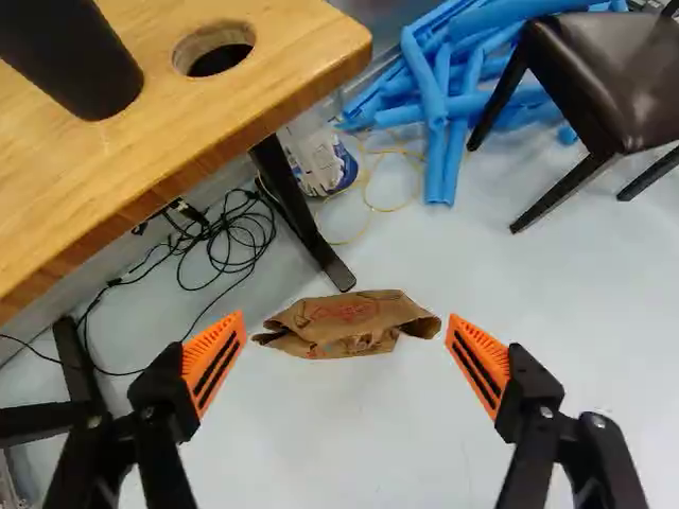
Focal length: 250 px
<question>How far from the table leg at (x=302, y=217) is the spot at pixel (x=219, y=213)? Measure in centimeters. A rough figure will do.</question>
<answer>51 centimeters</answer>
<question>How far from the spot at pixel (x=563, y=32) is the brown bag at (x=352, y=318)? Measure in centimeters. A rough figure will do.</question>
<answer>85 centimeters</answer>
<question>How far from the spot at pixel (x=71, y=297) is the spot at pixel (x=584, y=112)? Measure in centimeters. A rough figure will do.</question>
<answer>162 centimeters</answer>
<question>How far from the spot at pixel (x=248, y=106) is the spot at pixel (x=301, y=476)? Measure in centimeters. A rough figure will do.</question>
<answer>88 centimeters</answer>
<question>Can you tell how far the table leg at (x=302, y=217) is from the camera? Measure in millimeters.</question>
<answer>686 millimeters</answer>
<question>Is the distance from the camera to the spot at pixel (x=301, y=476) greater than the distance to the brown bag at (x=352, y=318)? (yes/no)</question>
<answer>yes</answer>
